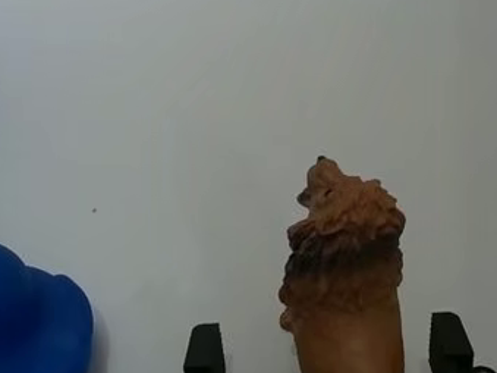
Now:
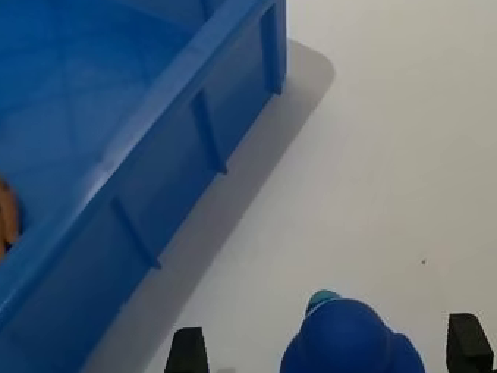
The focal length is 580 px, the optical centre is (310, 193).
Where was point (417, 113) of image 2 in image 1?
[80, 75]
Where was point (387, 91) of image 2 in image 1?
[47, 58]
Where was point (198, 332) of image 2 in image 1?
on the gripper
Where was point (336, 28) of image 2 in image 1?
out of view
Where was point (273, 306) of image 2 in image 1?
out of view
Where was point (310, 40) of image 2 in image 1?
out of view
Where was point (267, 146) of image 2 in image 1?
out of view
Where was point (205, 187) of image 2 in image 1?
out of view
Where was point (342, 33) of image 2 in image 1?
out of view
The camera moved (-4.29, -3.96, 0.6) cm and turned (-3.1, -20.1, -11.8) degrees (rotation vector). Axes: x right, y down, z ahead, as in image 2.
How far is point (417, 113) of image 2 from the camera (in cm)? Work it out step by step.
Match in image 1: (80, 75)
Lens distortion: small
Corrected for the turn = (80, 75) rotated by (3.1, 20.1, 11.8) degrees = (322, 28)
Parallax in x = 322 − 417 = -95 px
Pixels from centre = 322 − 310 = 12 px
Depth = (focal length × move right − pixels from centre × move ahead) ÷ parallax = (580 × (-4.29) − 12 × 0.6) ÷ (-95) = (-2488.2 − 7.2) ÷ (-95) = -2495.4 ÷ (-95) = 26.3 cm
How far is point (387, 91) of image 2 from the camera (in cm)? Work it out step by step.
Match in image 1: (47, 58)
Lens distortion: small
Corrected for the turn = (47, 58) rotated by (3.1, 20.1, 11.8) degrees = (296, 9)
Parallax in x = 296 − 387 = -91 px
Pixels from centre = 296 − 310 = -14 px
Depth = (focal length × move right − pixels from centre × move ahead) ÷ parallax = (580 × (-4.29) − (-14) × 0.6) ÷ (-91) = (-2488.2 − (-8.4)) ÷ (-91) = -2479.8 ÷ (-91) = 27.3 cm
